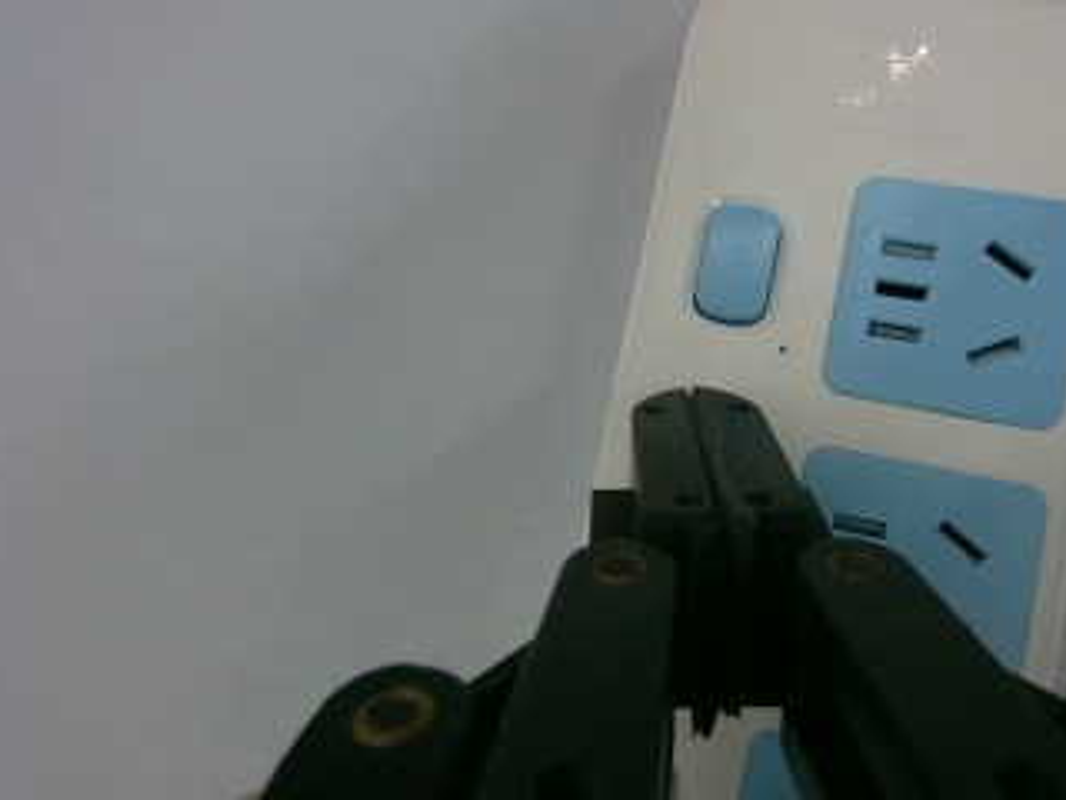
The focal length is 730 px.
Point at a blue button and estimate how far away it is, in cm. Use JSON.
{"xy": [734, 265], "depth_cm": 11.7}
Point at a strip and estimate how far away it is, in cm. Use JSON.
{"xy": [931, 151], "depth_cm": 11.4}
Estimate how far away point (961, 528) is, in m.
0.109
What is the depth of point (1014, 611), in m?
0.106
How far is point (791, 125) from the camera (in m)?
0.118
